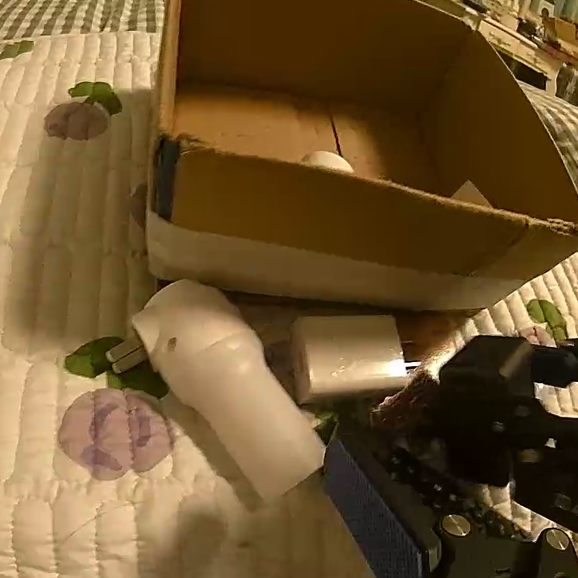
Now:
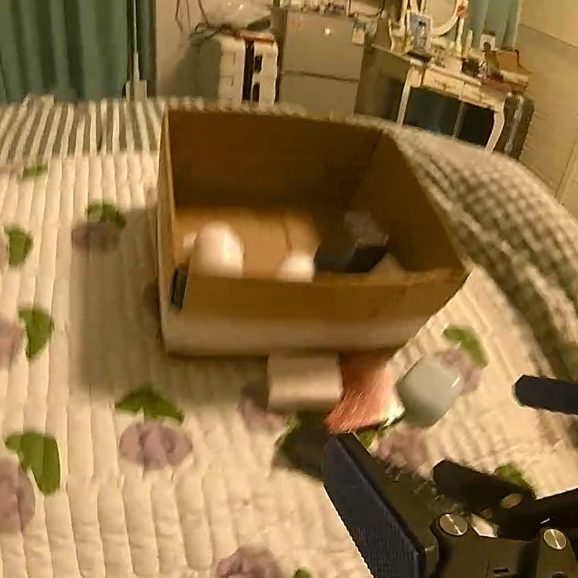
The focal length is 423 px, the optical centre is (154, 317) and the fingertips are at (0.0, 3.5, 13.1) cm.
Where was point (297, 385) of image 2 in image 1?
[338, 355]
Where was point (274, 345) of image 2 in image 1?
[308, 289]
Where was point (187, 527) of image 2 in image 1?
[148, 572]
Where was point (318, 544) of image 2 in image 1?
out of view
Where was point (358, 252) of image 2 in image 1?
[432, 176]
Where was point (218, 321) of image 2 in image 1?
[229, 240]
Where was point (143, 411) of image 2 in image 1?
[106, 376]
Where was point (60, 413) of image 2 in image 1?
out of view
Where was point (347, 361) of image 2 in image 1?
[414, 326]
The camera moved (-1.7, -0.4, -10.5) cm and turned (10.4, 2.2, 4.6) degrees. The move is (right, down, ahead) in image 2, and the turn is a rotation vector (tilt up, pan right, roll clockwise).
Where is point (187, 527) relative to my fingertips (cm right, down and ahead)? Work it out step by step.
Same point in image 1: (148, 572)
Lens distortion: noticeable, but triangulation still works here
Corrected for the turn = (148, 572) rotated by (-10.4, -2.2, -4.6) degrees = (156, 691)
Shift in y = 691 − 527 = 164 px
Pixels from centre = 691 − 317 = 374 px
Depth = (focal length × move down − pixels from centre × move ahead) ÷ shift = (423 × (-0.4) − 374 × (-10.5)) ÷ 164 = (-169.2 − (-3927)) ÷ 164 = 3757.8 ÷ 164 = 22.9 cm
Right of the camera ≈ 2.0 cm
Down from the camera ≈ 12.5 cm
From the fingertips = (right, down, depth) − fingertips = (2.0, 12.5, 22.9) − (0.0, 3.5, 13.1) = (2.0, 9.0, 9.8) cm
Between the fingers? no
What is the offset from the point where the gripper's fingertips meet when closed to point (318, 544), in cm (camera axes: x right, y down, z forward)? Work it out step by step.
Same point in image 1: out of view, so can't triangulate
Depth by eye ≈ 21.7 cm
Right of the camera ≈ 10.0 cm
Down from the camera ≈ 13.9 cm
From the fingertips = (right, down, depth) − fingertips = (10.0, 13.9, 21.7) − (0.0, 3.5, 13.1) = (10.0, 10.4, 8.6) cm
Between the fingers? no
